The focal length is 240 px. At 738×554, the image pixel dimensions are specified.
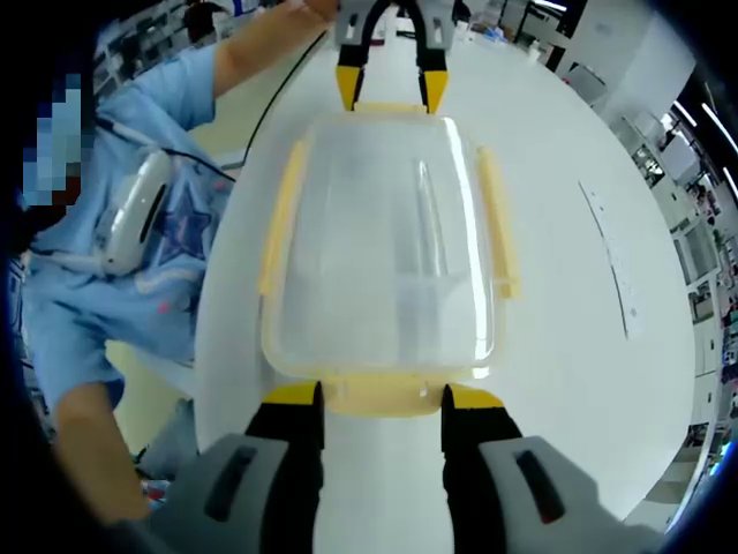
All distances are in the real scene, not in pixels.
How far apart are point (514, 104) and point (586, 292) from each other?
17.91 inches

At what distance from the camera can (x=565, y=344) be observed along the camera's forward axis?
209mm

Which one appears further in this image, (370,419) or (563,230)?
(563,230)

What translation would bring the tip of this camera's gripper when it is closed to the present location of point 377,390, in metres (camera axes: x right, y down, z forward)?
(-0.014, 0.002, -0.012)

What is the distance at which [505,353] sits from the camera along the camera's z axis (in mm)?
202

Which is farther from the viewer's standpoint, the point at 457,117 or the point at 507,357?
the point at 457,117

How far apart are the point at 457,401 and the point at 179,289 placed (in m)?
0.330

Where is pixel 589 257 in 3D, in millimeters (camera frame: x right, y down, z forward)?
(296, -30, 254)

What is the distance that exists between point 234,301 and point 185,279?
12.2 cm

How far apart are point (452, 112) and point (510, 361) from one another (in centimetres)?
39.2

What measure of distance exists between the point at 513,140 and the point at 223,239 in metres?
0.461

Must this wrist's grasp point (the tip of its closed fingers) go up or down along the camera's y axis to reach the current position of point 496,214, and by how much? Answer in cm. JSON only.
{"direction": "up", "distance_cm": 9.7}

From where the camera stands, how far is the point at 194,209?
0.800ft

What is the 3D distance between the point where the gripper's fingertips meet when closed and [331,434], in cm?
10.2

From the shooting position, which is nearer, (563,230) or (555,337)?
(555,337)

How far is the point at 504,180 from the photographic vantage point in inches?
11.13

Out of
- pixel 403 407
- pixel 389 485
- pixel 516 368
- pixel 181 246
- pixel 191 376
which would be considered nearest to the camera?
pixel 403 407

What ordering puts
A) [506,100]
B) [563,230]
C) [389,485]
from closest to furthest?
1. [389,485]
2. [563,230]
3. [506,100]

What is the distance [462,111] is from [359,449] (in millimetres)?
505

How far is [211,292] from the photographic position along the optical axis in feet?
0.668

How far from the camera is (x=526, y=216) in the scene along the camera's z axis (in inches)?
10.40

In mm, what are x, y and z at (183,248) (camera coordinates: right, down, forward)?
(-255, -39, 231)

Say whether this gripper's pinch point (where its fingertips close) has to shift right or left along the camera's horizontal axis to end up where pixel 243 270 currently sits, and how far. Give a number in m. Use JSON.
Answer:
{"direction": "left", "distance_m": 0.151}

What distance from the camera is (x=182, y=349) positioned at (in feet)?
0.919

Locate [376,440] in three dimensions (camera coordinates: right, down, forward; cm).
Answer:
(-0.6, 13.5, 17.1)

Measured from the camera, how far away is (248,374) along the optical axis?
18.1cm

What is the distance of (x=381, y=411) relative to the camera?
0.373 feet
